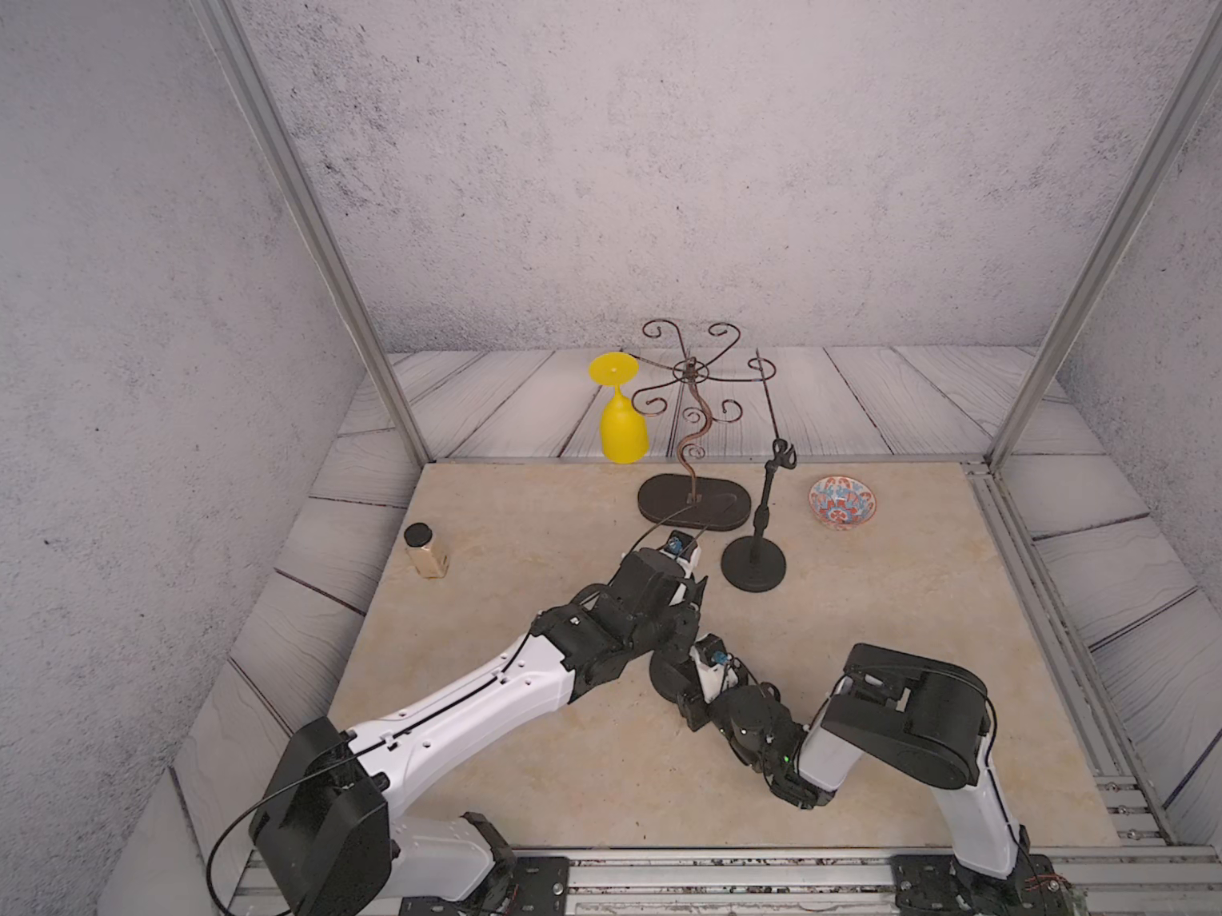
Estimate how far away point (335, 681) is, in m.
0.943
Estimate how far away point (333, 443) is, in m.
0.961
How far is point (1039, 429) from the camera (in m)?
1.164
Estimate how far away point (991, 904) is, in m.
0.641
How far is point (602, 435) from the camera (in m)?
0.982
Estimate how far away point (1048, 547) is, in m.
1.113
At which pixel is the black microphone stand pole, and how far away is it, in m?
(784, 455), 0.911 m
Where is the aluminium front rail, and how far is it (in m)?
(781, 891), 0.754 m
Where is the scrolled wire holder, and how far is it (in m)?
(648, 399), 0.861 m
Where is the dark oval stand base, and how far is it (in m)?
(656, 483), 1.187 m
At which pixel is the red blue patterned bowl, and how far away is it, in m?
(842, 503), 1.140 m
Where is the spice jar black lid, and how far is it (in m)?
(417, 535), 0.997 m
